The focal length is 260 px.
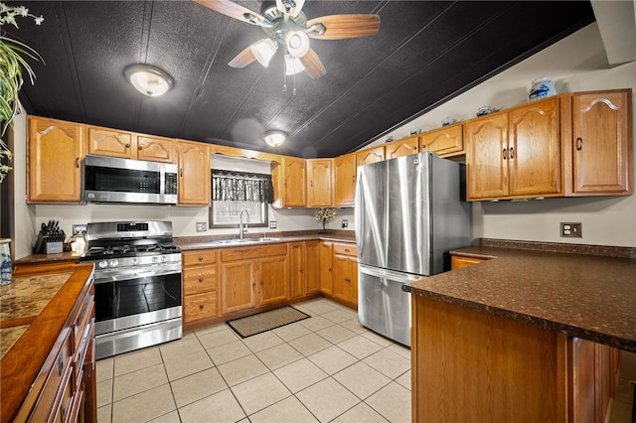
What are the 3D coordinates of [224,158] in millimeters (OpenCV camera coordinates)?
(-1347, -763, 3676)

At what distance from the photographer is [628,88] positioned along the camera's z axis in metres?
1.87

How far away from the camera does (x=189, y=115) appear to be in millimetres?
2775

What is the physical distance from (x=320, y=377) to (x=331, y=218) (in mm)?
2788

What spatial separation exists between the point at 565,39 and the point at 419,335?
9.54 ft

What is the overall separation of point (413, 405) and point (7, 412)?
1360 mm

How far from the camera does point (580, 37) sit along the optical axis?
2178 millimetres

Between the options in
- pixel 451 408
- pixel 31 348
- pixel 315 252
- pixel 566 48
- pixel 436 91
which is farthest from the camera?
pixel 315 252

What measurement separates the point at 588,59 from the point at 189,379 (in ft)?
13.7

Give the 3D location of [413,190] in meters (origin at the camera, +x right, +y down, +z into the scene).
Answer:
(0.90, -0.20, 2.40)

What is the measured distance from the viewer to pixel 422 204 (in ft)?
7.64

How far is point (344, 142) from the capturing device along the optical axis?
157 inches

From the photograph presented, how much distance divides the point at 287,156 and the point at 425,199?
235cm

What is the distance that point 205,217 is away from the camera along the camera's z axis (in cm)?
348

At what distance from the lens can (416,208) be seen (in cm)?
237

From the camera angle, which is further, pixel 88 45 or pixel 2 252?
pixel 88 45

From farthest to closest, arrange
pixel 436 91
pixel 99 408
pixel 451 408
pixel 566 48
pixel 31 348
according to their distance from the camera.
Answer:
1. pixel 436 91
2. pixel 566 48
3. pixel 99 408
4. pixel 451 408
5. pixel 31 348

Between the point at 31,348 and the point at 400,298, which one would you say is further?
the point at 400,298

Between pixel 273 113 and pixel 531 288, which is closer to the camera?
pixel 531 288

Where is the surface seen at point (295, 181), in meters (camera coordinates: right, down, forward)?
(-0.35, -0.48, 4.04)

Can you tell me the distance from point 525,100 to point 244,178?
11.2ft

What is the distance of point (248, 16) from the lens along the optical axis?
1.47 meters

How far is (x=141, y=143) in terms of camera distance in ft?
9.18
